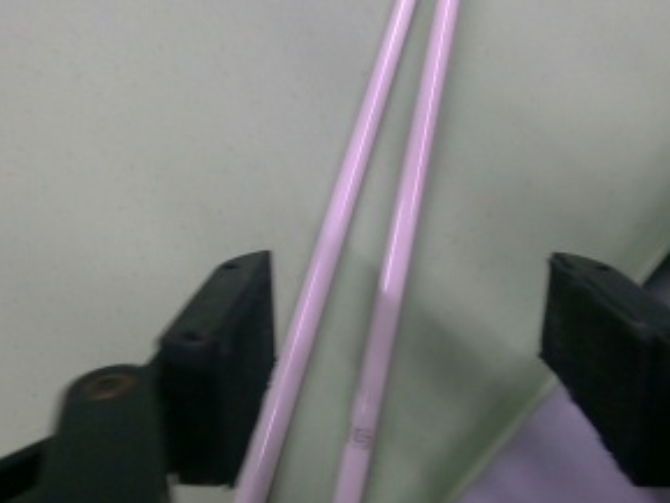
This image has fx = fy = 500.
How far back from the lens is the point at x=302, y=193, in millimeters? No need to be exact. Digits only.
133

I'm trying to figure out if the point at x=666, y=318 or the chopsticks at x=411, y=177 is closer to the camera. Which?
point at x=666, y=318

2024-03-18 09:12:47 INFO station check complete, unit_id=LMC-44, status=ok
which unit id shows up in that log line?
the unit id is LMC-44.

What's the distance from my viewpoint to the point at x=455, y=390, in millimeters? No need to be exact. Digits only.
127

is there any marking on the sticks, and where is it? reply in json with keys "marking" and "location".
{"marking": "small dark printed mark", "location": "near the lower end of the right stick"}

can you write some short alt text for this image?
a close-up of slim glossy sticks on a pale surface between dark gripper fingers.

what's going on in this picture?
two long, thin pinkish-purple sticks lie on a pale surface, with black gripper fingers on either side.

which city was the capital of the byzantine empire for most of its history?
it was constantinople, which is now istanbul.

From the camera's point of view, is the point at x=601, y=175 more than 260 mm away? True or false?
False.

